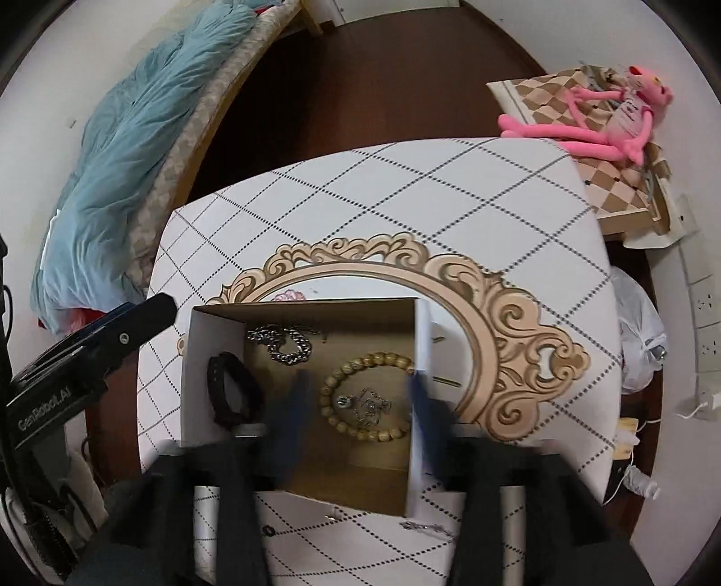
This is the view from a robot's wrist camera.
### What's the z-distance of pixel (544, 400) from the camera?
Approx. 0.161 metres

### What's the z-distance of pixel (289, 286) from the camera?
Approx. 0.250 metres

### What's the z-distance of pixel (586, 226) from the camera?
Approx. 0.172 metres

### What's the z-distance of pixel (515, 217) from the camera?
Approx. 0.196 metres

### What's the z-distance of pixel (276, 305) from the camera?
Approx. 0.171 metres

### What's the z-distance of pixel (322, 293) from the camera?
Approx. 0.237 metres

